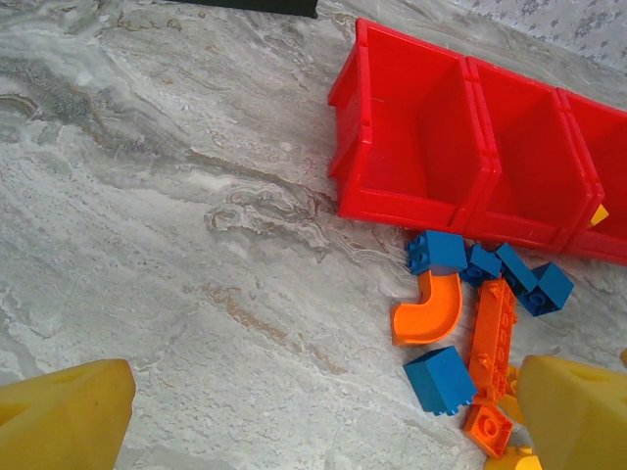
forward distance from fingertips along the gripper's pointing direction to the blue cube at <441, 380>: 0.14 metres
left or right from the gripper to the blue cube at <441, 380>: right
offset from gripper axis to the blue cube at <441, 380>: 0.09 metres to the right, then 0.15 metres down
